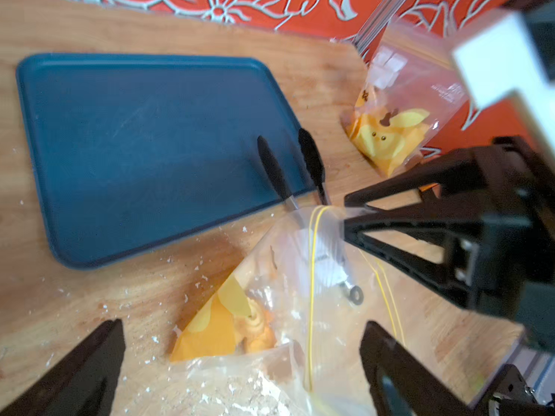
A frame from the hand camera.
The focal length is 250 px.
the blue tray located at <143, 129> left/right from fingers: Left by 13.3 cm.
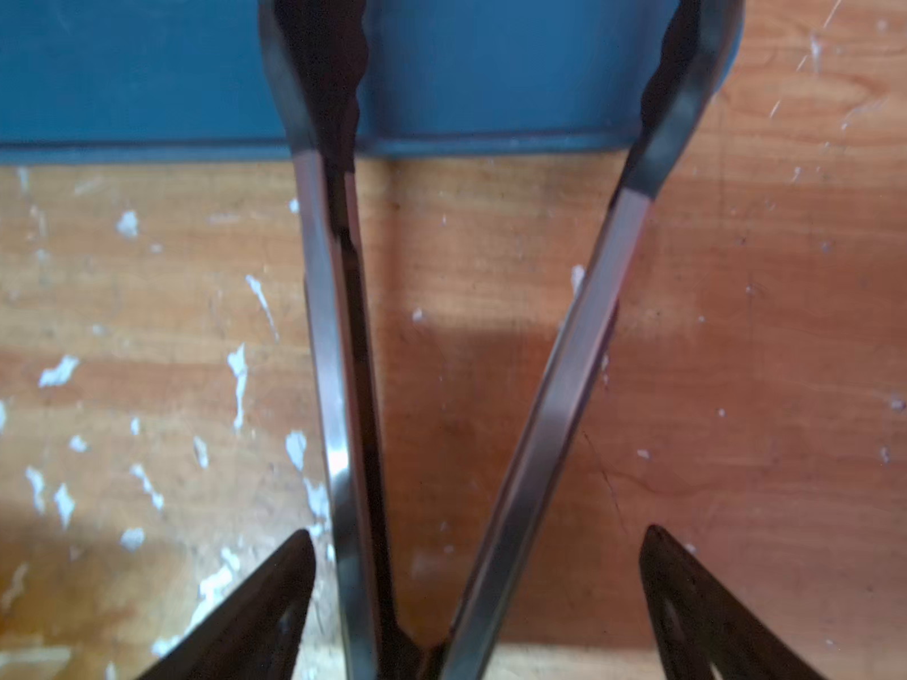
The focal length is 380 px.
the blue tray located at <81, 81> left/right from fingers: Left by 11.8 cm.
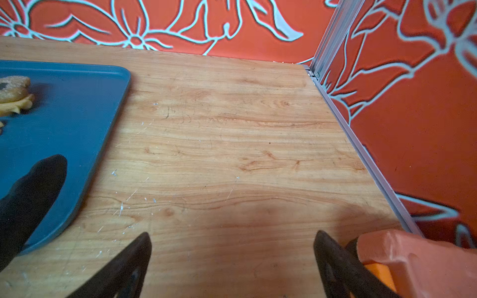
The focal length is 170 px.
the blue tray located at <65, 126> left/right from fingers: Left by 21.7 cm.
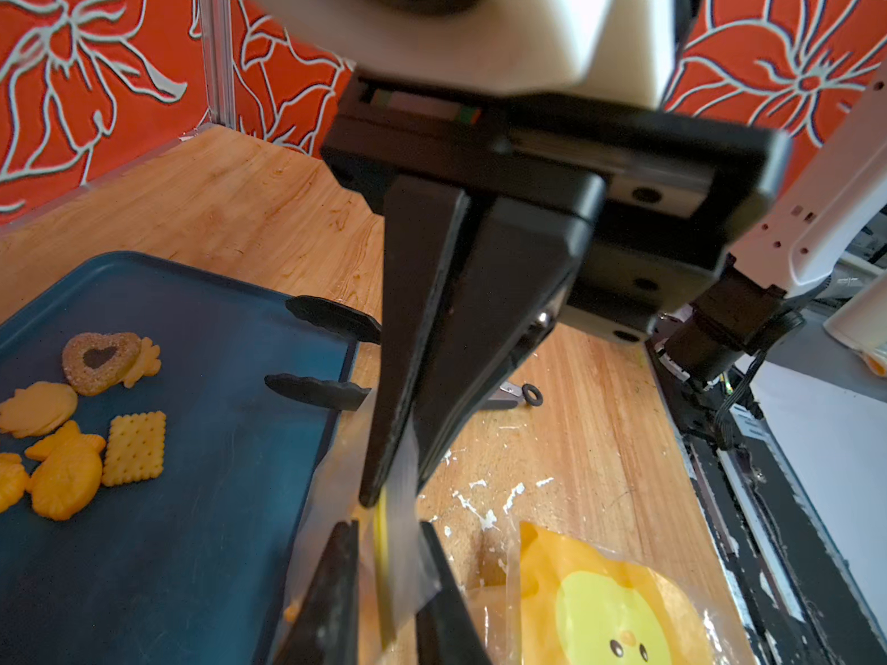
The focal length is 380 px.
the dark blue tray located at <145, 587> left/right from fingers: Left by 13.6 cm.
